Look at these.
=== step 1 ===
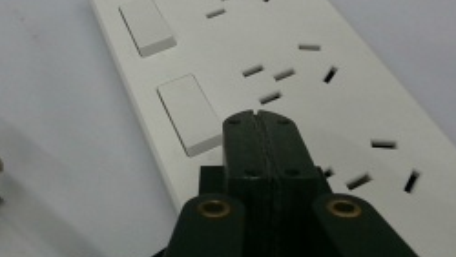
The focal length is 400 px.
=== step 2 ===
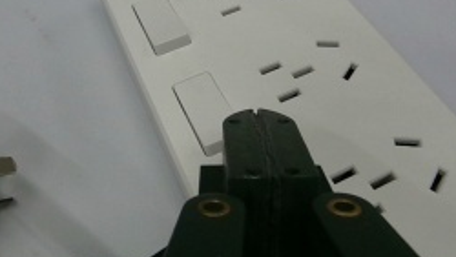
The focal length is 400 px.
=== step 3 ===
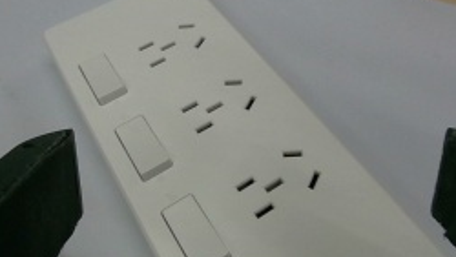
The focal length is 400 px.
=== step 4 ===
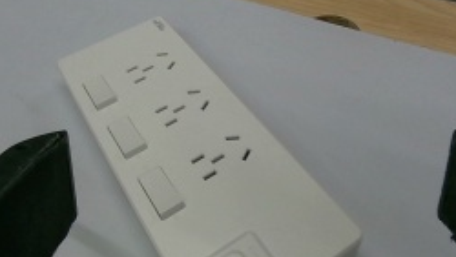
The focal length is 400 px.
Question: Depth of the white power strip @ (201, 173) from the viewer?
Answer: about 0.211 m

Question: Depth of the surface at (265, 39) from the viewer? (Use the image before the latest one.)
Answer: about 0.226 m

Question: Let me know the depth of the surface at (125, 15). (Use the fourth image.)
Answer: about 0.340 m

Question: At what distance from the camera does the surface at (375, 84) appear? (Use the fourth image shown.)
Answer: about 0.274 m

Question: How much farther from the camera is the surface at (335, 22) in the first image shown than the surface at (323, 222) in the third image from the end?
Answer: 0.080 m

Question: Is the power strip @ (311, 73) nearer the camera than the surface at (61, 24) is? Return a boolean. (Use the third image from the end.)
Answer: true

